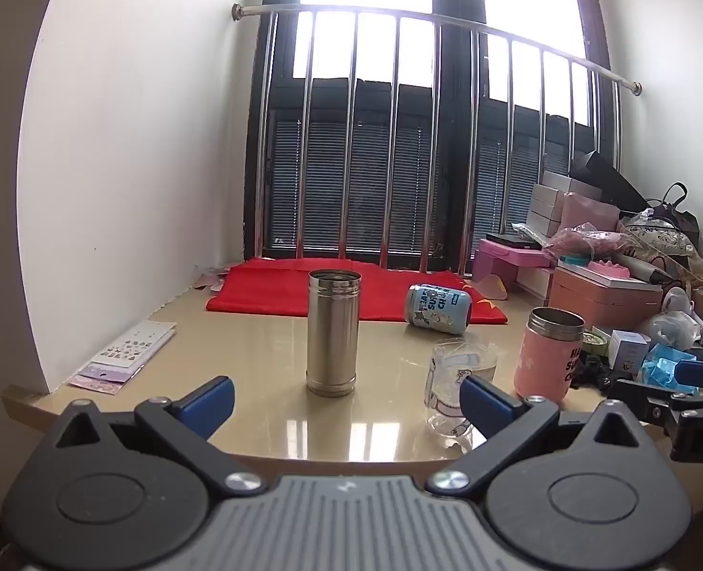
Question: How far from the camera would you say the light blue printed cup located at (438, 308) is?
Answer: 626 millimeters

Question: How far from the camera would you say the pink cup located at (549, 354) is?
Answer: 382 millimeters

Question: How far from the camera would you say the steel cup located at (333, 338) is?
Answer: 408 millimeters

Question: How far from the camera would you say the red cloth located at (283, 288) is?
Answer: 806 millimeters

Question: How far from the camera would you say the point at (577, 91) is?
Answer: 1039 millimeters

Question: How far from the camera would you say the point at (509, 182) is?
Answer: 1047 millimeters

